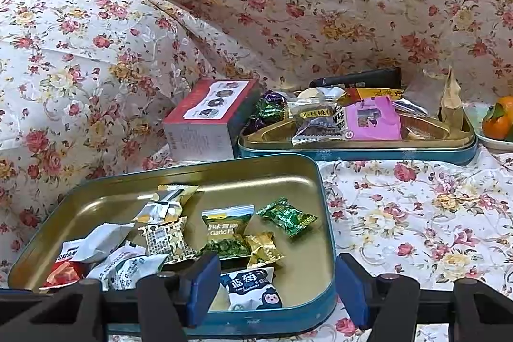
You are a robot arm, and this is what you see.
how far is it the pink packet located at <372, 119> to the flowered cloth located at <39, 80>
41.5 cm

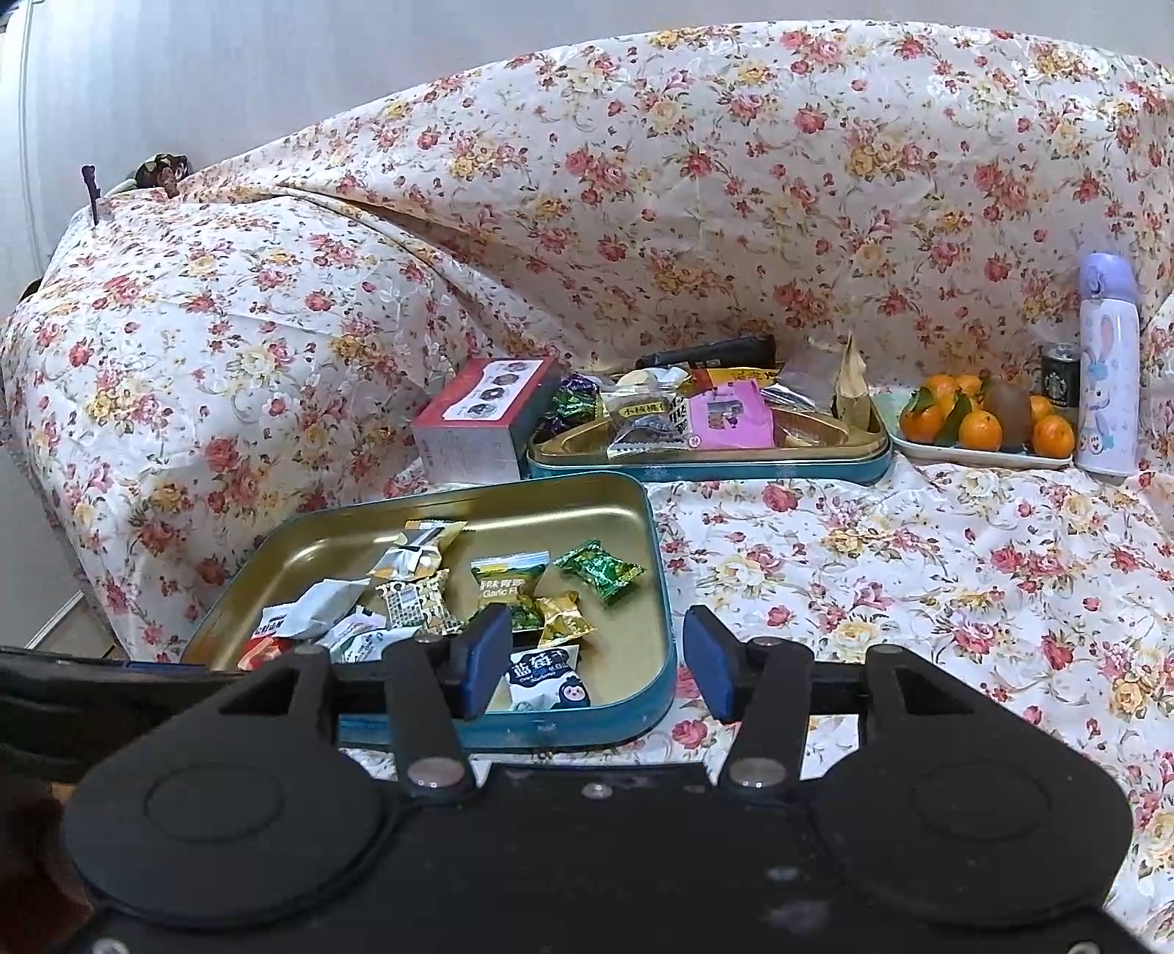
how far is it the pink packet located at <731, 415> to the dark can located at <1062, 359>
33.5 cm

